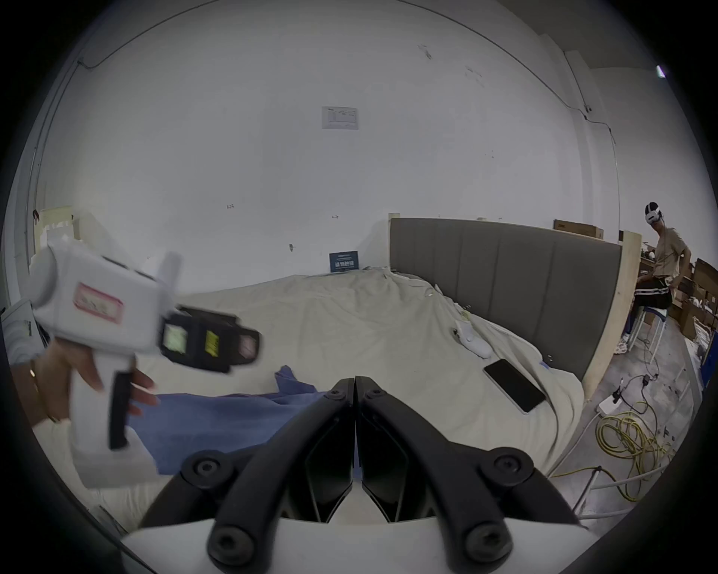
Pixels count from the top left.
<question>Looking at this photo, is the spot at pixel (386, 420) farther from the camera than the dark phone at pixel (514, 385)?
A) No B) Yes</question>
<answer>A</answer>
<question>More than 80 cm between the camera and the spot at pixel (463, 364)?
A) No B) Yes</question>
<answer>A</answer>
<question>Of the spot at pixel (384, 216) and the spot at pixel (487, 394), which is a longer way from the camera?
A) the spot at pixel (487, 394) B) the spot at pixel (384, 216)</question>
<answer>B</answer>
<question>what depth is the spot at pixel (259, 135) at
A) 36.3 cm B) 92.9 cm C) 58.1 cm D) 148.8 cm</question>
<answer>B</answer>
